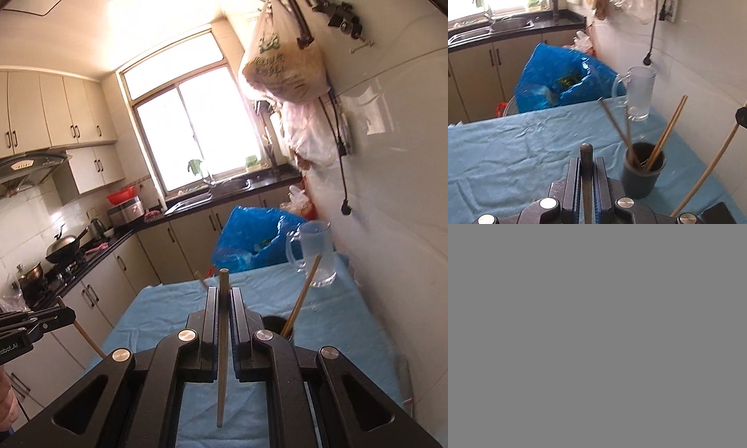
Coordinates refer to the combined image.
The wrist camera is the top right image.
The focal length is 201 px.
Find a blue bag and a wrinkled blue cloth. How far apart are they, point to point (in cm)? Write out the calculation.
Blue bag: at (562, 79), depth ≈ 92.1 cm
Wrinkled blue cloth: at (510, 154), depth ≈ 48.7 cm
Offset in the image plane ≈ 27.5 cm
Depth offset = 92.1 - 48.7 = 43.4 cm
Total distance = √(offset in the image plane² + depth offset²) = √(27.5² + 43.4²) = 51.4 cm
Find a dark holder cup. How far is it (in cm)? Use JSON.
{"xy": [641, 174], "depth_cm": 33.9}
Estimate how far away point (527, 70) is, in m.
0.78
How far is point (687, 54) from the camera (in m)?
0.59
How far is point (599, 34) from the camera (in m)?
1.24
